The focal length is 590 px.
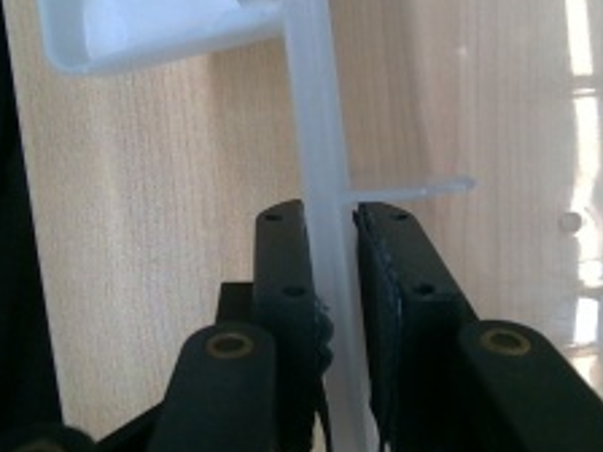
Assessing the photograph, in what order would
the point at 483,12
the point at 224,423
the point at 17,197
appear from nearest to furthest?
the point at 224,423 < the point at 483,12 < the point at 17,197

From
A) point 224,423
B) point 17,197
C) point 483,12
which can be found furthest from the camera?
point 17,197

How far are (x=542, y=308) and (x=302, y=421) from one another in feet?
0.418

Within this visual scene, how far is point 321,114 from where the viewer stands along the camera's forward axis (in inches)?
2.69

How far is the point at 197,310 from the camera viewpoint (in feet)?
0.583

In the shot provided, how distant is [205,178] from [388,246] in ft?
0.330

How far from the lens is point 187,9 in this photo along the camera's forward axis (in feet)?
0.297

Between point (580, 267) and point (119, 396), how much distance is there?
5.71 inches

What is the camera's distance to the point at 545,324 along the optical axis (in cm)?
17.9

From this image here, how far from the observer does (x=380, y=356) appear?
0.253ft

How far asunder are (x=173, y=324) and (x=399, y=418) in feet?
0.380

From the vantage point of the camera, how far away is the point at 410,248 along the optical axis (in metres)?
0.082

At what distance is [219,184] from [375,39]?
0.204 ft

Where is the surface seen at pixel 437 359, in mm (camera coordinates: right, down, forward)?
(16, 16, 72)

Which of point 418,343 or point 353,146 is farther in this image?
point 353,146

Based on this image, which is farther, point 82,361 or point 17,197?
point 17,197

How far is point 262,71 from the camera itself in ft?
0.554

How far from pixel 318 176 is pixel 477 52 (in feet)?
0.385

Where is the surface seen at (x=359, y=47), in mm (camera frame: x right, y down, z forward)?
(17, -52, 168)

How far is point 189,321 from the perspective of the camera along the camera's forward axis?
178 millimetres

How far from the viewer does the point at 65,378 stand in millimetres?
180

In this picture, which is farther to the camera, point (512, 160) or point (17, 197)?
point (17, 197)

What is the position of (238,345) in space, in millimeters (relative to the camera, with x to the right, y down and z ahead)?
(-7, 14, 67)
